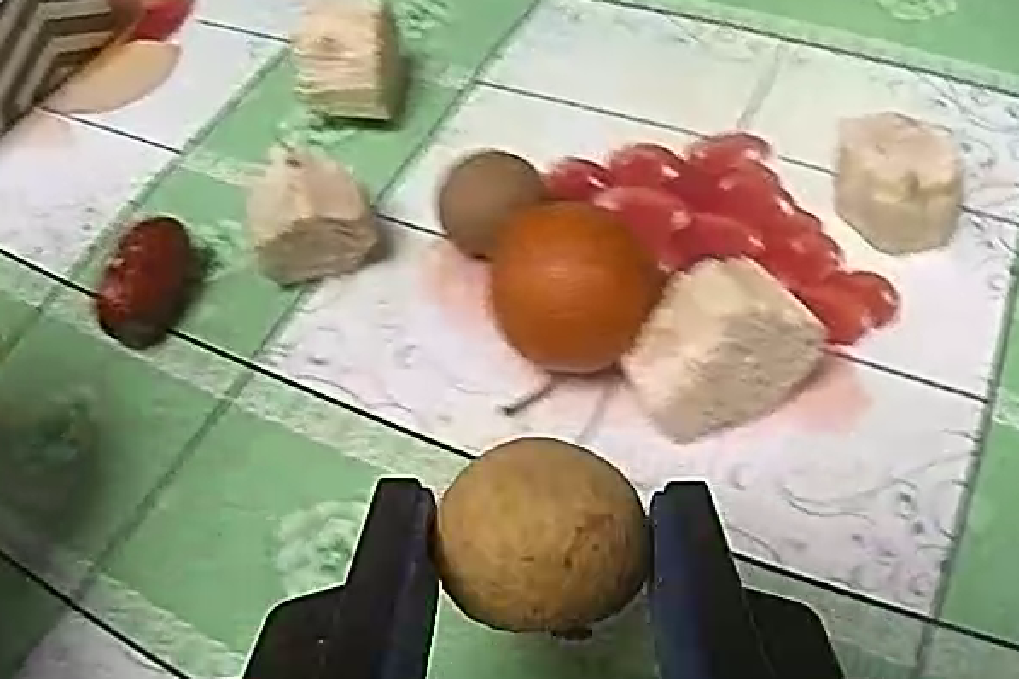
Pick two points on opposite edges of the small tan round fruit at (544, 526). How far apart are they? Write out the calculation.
Actual size ≈ 2.2 cm
Opposite edges: (535, 634), (552, 438)
Size in the image = √((552 - 535)² + (634 - 438)²) = 197 px
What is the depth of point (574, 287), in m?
0.177
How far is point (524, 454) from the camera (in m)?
0.114
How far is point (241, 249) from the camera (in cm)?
22.5
